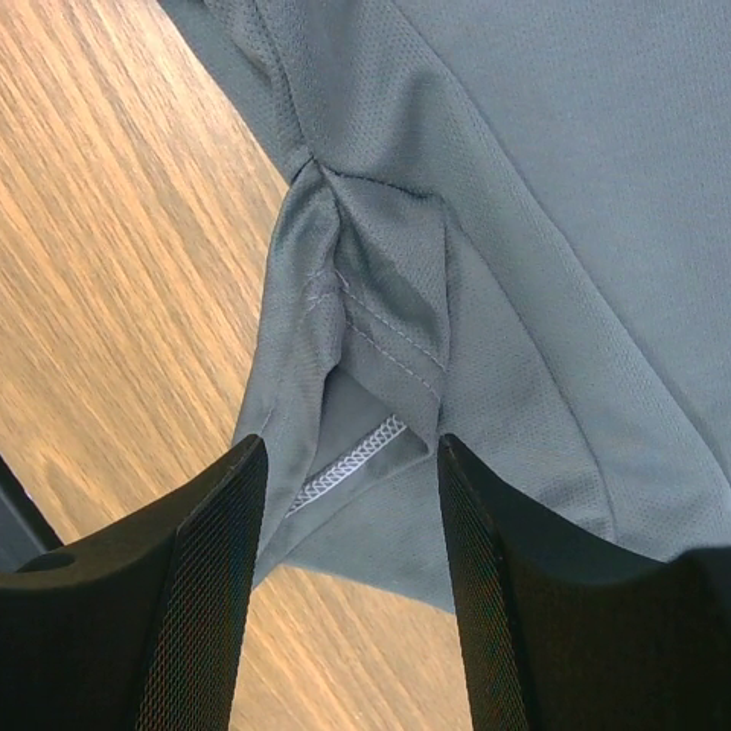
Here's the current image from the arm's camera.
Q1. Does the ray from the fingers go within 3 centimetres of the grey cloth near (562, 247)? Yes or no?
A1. No

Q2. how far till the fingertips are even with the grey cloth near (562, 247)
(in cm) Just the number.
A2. 5.0

